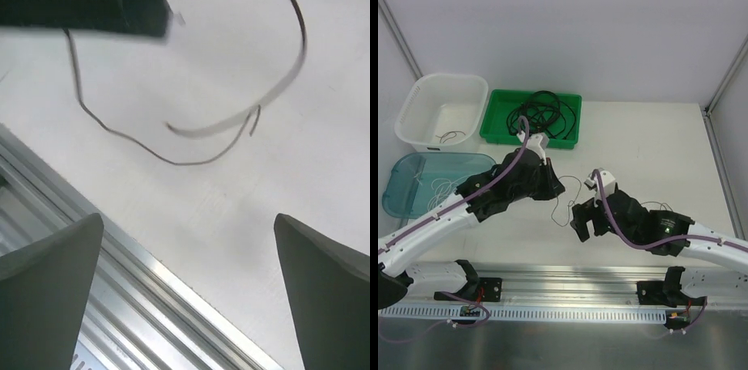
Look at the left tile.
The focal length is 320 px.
Input: I need to know which is nearer the camera, the point at <44, 48> or the point at <332, 325>.
Output: Should be the point at <332, 325>.
Input: please estimate depth for the point at <145, 136>
In centimetres, please.
Output: The camera is 38 centimeters from the point at <145, 136>.
Input: Tell me the distance from the viewpoint to the point at <351, 50>. In centimetres, please.
Output: 36 centimeters.
Input: Measure how far the point at <351, 50> and the point at <44, 48> are from each other. In centimetres, please.
Output: It's about 38 centimeters.
Input: Find the distance between the point at <270, 242> and the camera. In centimetres, please.
Output: The camera is 34 centimeters from the point at <270, 242>.
Input: Check whether the distance from the camera to the point at <276, 36> is below 15 centimeters.
Output: no
Input: how far away is the point at <56, 51> from the camera in this shot
In centimetres, please.
Output: 41 centimeters, roughly.
